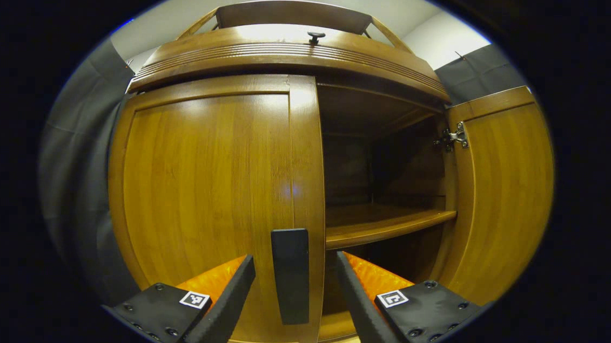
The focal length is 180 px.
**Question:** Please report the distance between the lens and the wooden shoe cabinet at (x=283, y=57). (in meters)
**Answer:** The wooden shoe cabinet at (x=283, y=57) sits about 0.165m away.

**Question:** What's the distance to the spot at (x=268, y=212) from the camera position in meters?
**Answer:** 0.160m.

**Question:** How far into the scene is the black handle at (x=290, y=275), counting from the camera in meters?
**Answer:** Estimated at 0.132m.

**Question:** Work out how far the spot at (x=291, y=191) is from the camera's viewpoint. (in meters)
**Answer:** It's roughly 0.166m from the lens.

